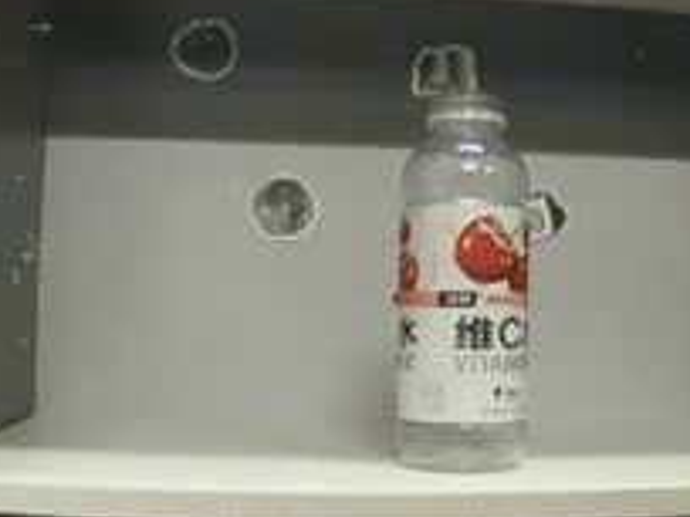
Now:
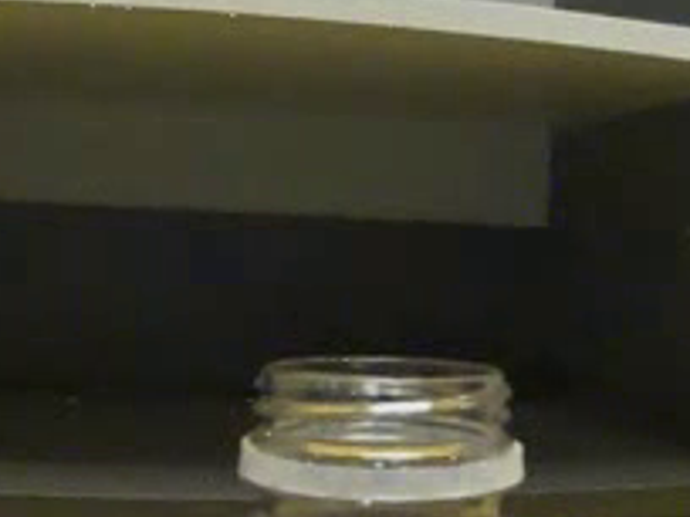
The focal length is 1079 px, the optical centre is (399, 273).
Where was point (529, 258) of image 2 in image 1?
out of view
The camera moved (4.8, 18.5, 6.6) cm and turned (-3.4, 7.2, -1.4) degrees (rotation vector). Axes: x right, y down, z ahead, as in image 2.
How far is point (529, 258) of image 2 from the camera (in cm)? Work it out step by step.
Match in image 1: out of view, so can't triangulate
Estimated depth ≈ 64.7 cm
